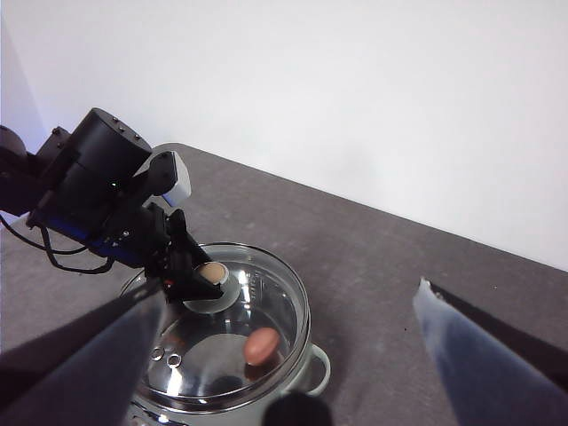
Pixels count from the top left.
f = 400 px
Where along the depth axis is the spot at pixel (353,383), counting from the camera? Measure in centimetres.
57.6
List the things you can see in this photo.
A metal pot, two brown egg-like objects, a black robot gripper, a dark tabletop and a white wall, with blurry dark shapes along the bottom edge.
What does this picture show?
A black robot gripper reaches into a shiny metal pot on a dark table, at one of two brown egg-like objects inside it.
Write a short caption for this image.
Robot gripper reaching into a metal pot
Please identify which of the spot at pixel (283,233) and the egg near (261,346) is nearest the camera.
egg near (261,346)
